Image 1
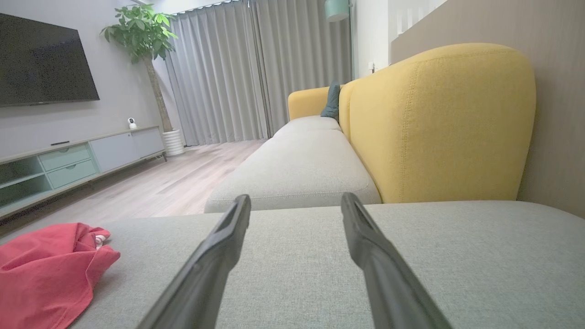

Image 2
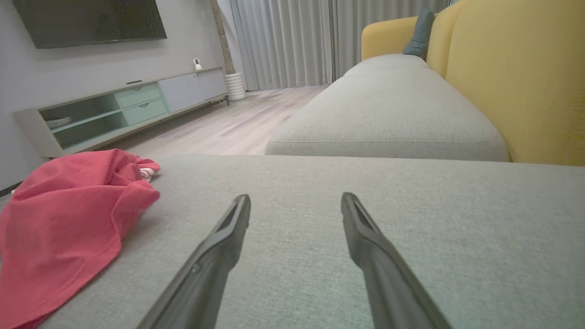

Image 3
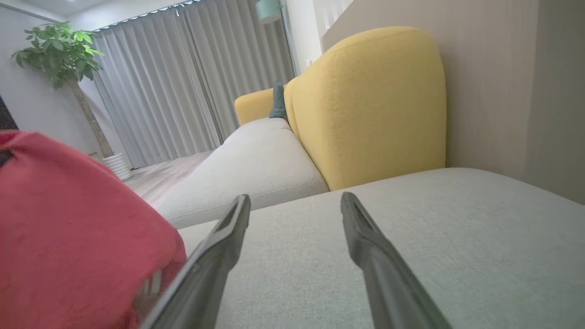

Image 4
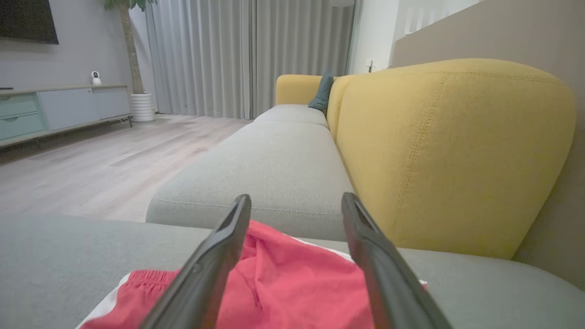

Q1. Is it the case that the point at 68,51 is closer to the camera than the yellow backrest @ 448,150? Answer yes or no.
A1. no

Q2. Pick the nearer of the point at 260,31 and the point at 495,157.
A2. the point at 495,157

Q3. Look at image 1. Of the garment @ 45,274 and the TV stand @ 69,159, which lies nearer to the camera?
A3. the garment

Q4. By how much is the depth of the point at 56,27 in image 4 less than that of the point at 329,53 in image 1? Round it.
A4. 53 inches

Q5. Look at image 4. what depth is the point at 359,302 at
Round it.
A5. 10 inches

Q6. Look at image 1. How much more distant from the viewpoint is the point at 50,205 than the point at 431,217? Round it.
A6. 59 inches

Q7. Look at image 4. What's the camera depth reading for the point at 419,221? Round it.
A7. 18 inches

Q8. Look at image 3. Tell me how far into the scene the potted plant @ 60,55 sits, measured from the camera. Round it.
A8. 94 inches

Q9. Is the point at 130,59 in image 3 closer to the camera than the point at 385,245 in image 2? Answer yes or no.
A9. no

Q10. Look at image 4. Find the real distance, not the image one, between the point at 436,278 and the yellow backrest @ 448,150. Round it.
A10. 9 inches

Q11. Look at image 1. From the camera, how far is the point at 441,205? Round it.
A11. 18 inches

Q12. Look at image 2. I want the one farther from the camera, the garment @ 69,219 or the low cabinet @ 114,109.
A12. the low cabinet

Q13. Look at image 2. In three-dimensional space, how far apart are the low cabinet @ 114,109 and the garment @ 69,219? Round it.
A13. 87 inches

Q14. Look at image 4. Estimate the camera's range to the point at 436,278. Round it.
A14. 12 inches

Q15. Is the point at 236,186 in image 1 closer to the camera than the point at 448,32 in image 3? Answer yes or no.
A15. no

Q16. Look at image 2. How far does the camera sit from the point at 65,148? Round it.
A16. 64 inches

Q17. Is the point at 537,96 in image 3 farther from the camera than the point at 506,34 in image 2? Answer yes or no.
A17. no

